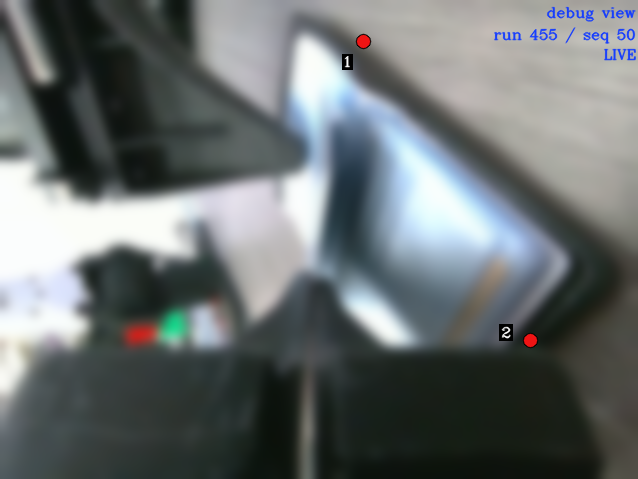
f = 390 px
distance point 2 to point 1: 11.2cm
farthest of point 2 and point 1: Point 1
